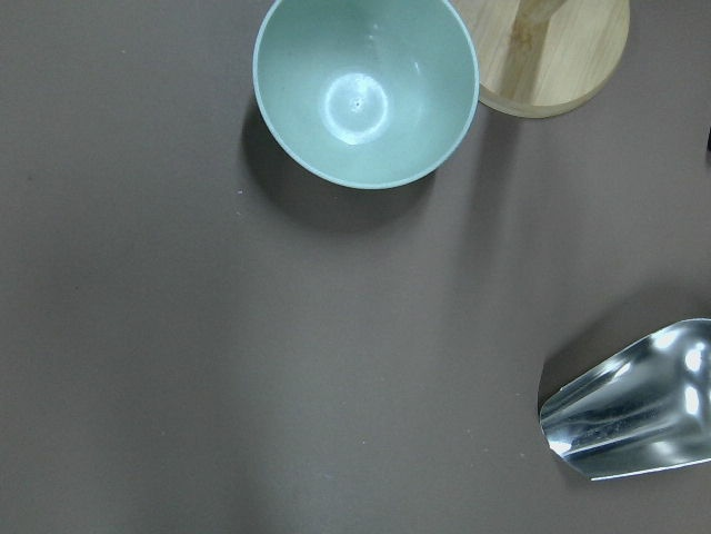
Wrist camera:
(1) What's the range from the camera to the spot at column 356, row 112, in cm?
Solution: Approximately 35.2 centimeters.
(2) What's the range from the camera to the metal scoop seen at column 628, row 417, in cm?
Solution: Approximately 36.4 centimeters.
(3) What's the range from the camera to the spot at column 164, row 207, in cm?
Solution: Approximately 33.9 centimeters.
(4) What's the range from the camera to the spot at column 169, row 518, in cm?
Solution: Approximately 33.4 centimeters.
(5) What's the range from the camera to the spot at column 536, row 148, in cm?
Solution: Approximately 37.4 centimeters.
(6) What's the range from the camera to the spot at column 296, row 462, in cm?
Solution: Approximately 34.5 centimeters.
